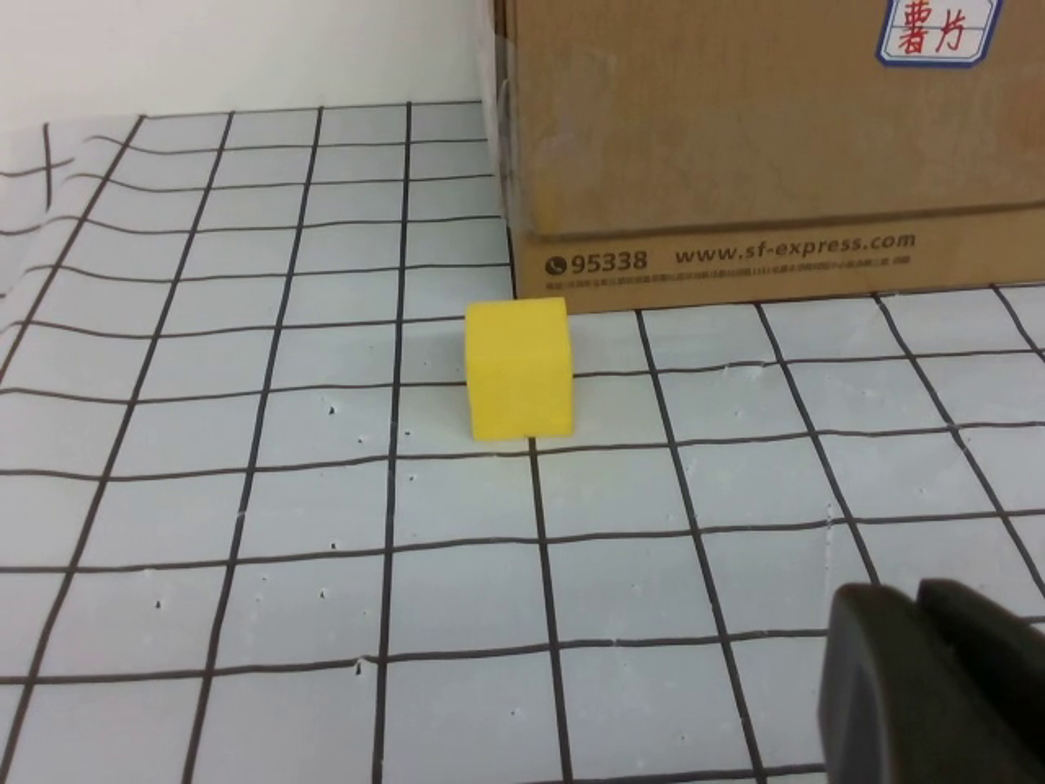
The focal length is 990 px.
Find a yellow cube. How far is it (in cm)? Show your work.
Location: (520, 368)
Edges: (515, 299), (523, 436)
Size in pixels = sqrt((523 - 515)^2 + (436 - 299)^2) = 137 px
Physical size ≈ 4.9 cm
Distance from the camera = focal length * physical size / size in pixels = 990 * 4.9 / 137 = 35.4 cm
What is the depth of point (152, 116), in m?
0.554
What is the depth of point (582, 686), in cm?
27.4
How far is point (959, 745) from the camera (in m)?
0.076
